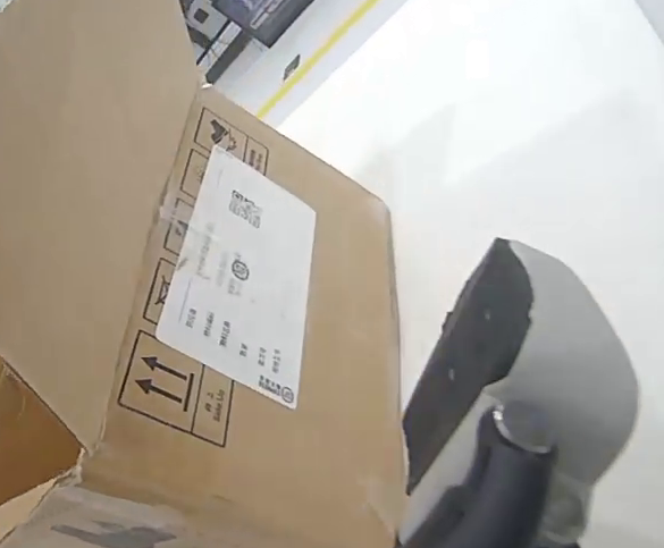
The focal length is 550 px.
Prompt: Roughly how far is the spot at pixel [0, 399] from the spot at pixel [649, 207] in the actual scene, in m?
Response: 0.47

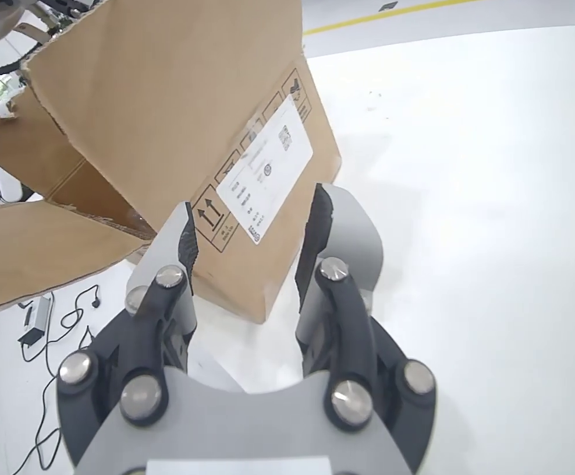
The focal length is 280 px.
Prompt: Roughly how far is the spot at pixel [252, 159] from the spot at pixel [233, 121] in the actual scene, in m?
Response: 0.04

